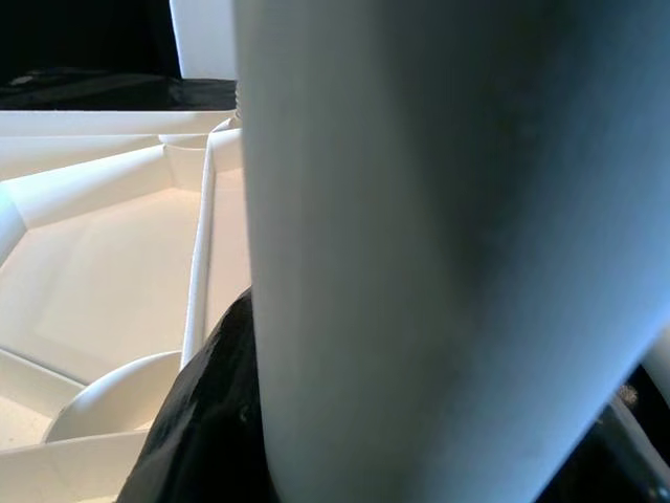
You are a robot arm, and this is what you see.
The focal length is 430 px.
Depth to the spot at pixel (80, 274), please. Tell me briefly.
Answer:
The spot at pixel (80, 274) sits 0.213 metres from the camera.
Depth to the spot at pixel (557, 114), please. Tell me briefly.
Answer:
The spot at pixel (557, 114) sits 0.040 metres from the camera.
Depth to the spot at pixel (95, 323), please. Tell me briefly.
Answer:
The spot at pixel (95, 323) sits 0.185 metres from the camera.
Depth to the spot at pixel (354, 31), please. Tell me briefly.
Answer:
The spot at pixel (354, 31) sits 0.042 metres from the camera.
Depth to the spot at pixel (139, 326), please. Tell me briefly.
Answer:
The spot at pixel (139, 326) sits 0.186 metres from the camera.
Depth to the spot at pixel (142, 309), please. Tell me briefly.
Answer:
The spot at pixel (142, 309) sits 0.195 metres from the camera.
